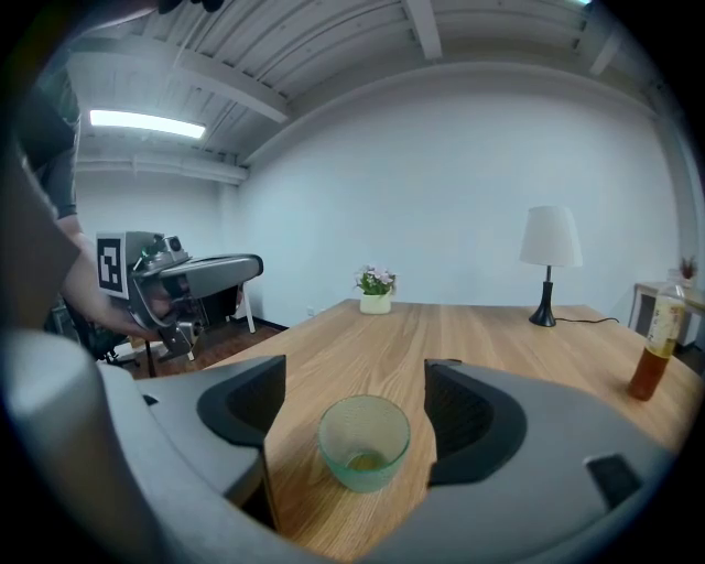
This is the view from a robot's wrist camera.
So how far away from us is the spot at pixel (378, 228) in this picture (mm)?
I'd say 1329 millimetres.
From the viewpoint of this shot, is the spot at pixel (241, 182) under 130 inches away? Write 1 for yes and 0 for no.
1
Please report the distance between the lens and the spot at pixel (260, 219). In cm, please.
Somewhere near 202.9 centimetres.
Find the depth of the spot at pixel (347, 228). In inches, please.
Maybe 57.3 inches.
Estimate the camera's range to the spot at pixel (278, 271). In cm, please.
Depth: 200.6 centimetres.
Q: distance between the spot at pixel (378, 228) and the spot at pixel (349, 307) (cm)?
I get 84.3 centimetres.
